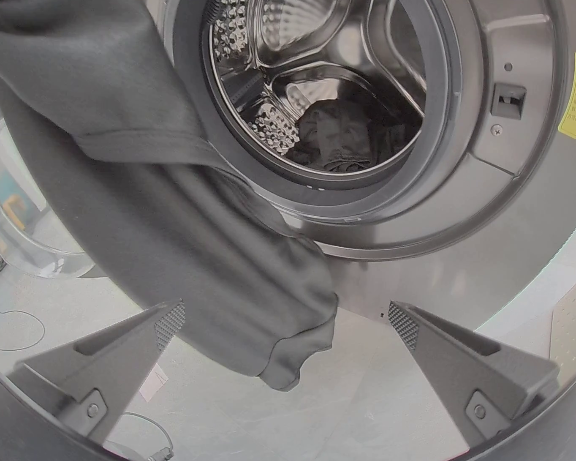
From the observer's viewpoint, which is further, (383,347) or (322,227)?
(383,347)

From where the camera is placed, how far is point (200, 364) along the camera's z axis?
48.5 cm

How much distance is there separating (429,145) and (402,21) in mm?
300

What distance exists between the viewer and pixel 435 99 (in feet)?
0.37

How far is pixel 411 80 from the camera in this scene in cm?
30.9

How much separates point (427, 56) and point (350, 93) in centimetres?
34.1

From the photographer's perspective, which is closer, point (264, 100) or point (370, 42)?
point (370, 42)

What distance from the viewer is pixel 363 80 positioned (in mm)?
353

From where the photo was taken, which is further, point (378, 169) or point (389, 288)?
point (389, 288)

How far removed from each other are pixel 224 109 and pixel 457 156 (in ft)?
1.03

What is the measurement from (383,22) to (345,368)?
65.1cm

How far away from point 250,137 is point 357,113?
189 mm

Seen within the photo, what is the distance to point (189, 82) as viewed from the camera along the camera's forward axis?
0.23m

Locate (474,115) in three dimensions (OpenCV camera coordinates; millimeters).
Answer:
(125, -70, 106)

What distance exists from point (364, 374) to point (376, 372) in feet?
0.08

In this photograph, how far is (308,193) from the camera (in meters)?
0.30

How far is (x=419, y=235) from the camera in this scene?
8.29 inches

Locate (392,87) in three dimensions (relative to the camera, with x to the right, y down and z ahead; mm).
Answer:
(202, -261, 333)

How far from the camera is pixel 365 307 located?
0.42 metres

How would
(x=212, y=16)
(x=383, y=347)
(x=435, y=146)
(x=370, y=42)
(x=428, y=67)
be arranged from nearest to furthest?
(x=428, y=67) < (x=435, y=146) < (x=212, y=16) < (x=370, y=42) < (x=383, y=347)

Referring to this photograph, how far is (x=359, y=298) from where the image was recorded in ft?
1.31

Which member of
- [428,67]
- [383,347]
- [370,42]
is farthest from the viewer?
[383,347]

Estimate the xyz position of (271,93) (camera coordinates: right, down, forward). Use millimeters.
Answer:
(-40, -343, 482)
